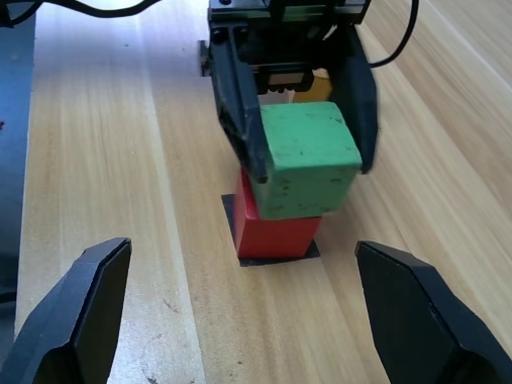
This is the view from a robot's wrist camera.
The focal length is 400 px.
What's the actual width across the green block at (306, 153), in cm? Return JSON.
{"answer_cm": 3.9}

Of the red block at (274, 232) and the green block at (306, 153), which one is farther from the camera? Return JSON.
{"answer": "red block"}

